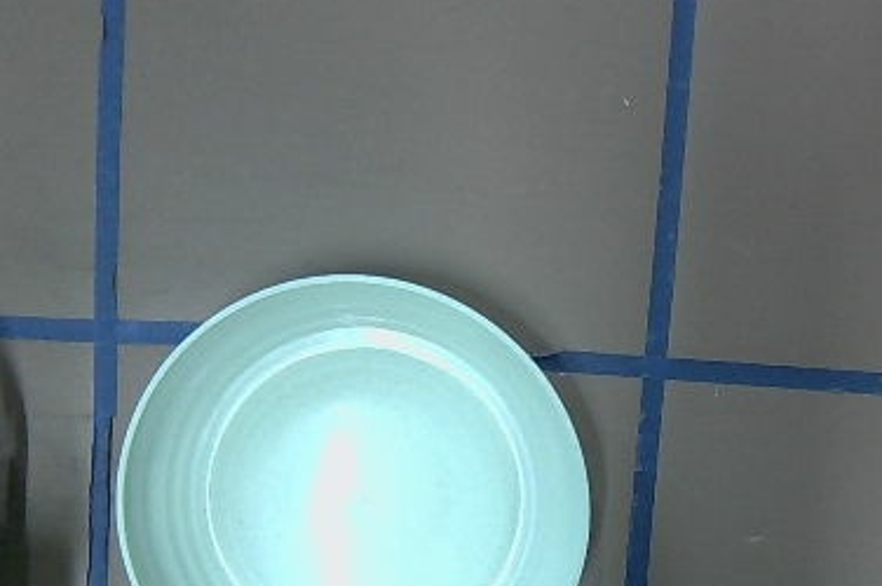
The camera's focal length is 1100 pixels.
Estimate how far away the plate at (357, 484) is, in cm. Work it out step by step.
Actual size: about 19.9 cm
Edges: (128, 438), (581, 569)
Apparent size = sqrt((581 - 128)^2 + (569 - 438)^2) = 472 px
Depth = focal length * actual size / apparent size = 1100 * 19.9 / 472 = 46.4 cm
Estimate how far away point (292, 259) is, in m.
0.475
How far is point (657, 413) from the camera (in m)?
0.485
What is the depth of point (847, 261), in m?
0.478
